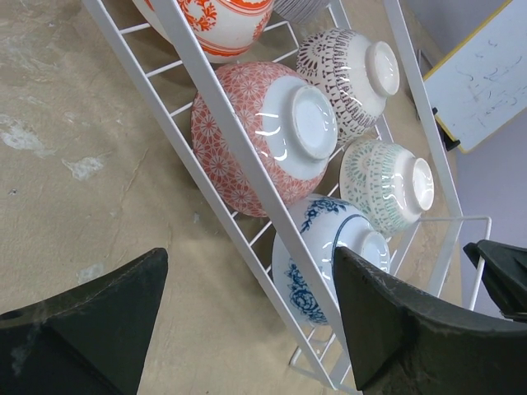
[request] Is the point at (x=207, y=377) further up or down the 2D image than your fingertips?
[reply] down
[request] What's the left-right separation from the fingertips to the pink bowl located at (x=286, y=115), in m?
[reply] right 0.02 m
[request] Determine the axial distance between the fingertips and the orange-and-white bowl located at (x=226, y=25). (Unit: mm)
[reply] 128 mm
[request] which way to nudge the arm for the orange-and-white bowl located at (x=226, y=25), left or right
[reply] left
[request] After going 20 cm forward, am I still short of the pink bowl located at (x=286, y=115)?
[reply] nope
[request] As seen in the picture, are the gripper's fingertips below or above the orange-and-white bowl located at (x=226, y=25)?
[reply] below
